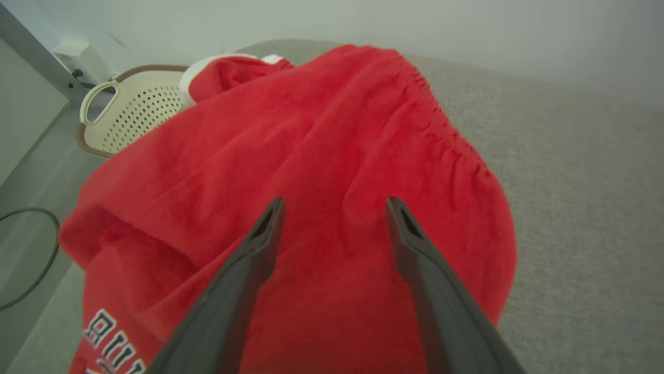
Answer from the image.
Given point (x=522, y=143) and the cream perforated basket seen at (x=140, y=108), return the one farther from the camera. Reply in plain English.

I'd go with the cream perforated basket seen at (x=140, y=108).

